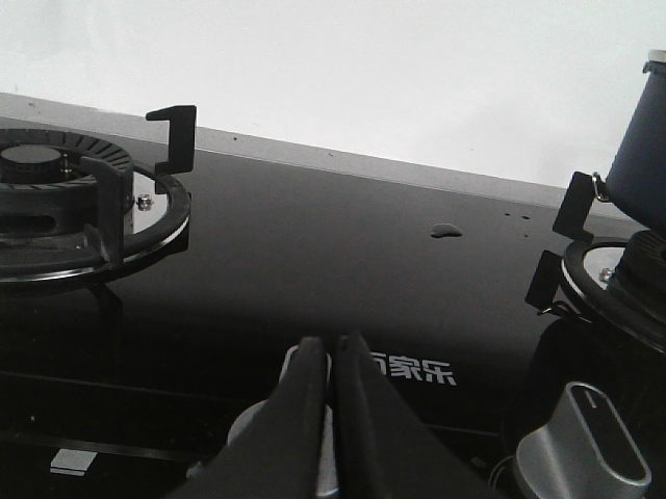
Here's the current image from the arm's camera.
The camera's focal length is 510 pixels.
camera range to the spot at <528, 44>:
53 cm
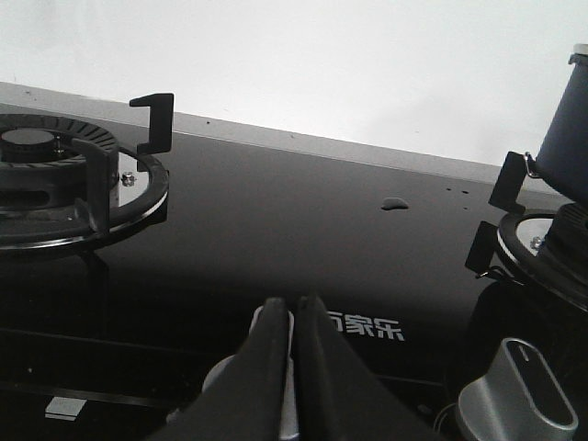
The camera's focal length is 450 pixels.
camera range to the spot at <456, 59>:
54 cm
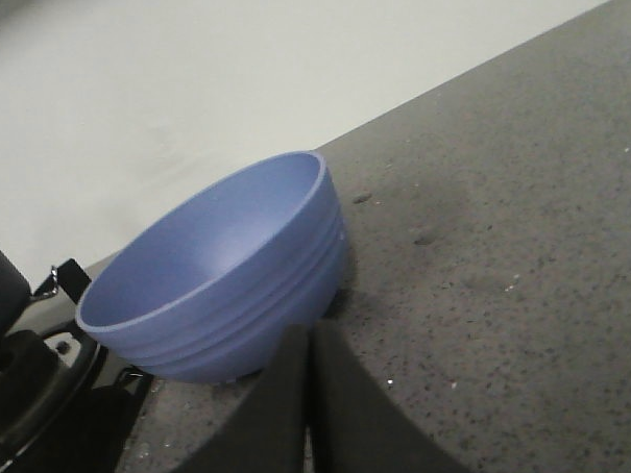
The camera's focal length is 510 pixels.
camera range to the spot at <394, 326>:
24 cm
